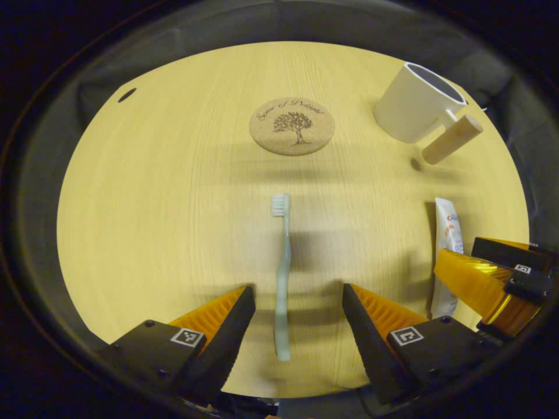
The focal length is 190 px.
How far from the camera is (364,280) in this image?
0.504 feet

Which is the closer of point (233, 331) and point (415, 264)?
point (233, 331)

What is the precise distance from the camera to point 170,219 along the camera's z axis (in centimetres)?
17.1

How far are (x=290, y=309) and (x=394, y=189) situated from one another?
0.577ft

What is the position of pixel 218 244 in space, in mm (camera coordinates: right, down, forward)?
(-58, 37, 165)

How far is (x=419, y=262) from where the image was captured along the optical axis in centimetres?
15.4

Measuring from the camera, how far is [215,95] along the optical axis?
205 mm

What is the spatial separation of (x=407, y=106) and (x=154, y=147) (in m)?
0.30

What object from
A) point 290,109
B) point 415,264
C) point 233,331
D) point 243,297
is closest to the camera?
point 233,331

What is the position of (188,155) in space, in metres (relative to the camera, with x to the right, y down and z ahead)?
(-0.103, -0.069, 0.185)

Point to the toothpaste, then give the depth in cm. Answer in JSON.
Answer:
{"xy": [446, 244], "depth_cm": 13.2}

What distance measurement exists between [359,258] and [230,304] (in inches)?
4.81

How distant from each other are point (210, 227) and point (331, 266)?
12.0 cm

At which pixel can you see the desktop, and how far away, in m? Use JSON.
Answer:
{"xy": [159, 203], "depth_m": 0.176}

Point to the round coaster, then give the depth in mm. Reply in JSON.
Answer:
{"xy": [292, 125], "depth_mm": 187}

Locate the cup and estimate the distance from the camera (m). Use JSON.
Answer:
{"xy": [414, 103], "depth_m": 0.121}

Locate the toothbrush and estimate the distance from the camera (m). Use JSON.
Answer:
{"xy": [282, 273], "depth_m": 0.152}

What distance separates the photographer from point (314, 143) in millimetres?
181

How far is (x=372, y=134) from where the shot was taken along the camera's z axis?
18.5 cm

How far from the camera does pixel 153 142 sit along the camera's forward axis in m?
0.19

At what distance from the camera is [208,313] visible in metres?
0.10

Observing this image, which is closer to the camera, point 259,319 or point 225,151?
point 259,319
